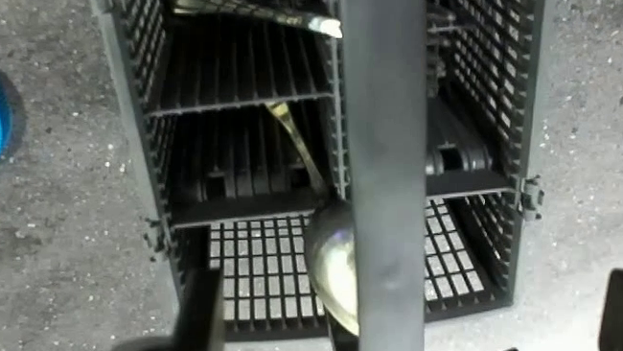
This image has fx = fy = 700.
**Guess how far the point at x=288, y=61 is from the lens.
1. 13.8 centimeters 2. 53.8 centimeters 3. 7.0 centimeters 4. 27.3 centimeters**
4

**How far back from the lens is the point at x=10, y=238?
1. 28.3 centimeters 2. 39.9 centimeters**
2

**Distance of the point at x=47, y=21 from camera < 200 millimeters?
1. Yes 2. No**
2

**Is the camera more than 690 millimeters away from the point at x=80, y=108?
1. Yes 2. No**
2

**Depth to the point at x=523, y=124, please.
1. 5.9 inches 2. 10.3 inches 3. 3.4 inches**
2

